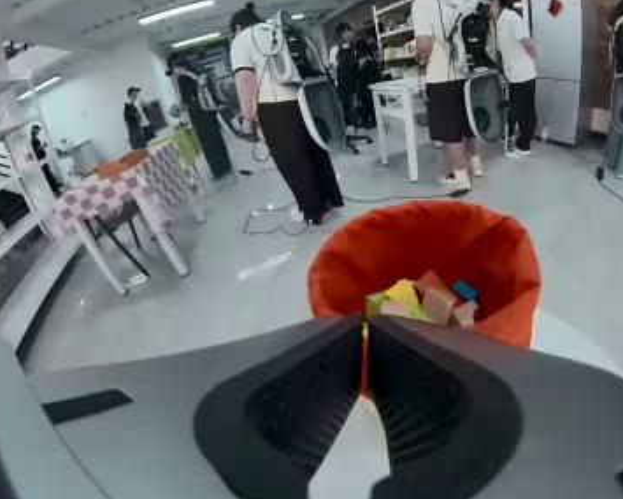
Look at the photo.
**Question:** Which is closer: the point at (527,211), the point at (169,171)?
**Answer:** The point at (527,211)

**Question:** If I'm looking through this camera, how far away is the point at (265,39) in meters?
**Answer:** 1.15 m

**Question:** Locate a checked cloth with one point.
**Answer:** (146,188)

